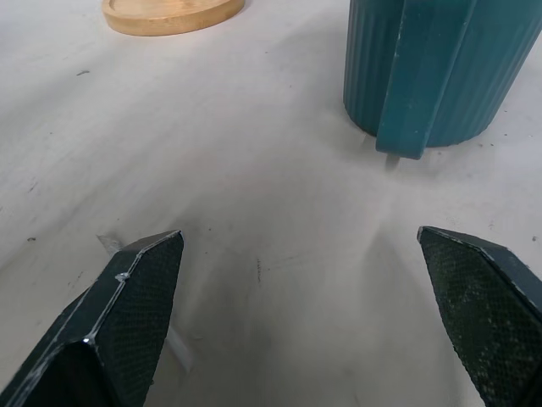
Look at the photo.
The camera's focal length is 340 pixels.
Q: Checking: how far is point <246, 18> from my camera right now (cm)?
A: ~25.4 cm
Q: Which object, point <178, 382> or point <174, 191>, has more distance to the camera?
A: Point <174, 191>
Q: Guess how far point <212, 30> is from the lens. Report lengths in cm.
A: ~24.6 cm
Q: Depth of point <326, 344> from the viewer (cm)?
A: ~9.5 cm
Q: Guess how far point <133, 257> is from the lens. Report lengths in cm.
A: ~7.3 cm
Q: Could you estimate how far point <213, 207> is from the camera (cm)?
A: ~13.1 cm
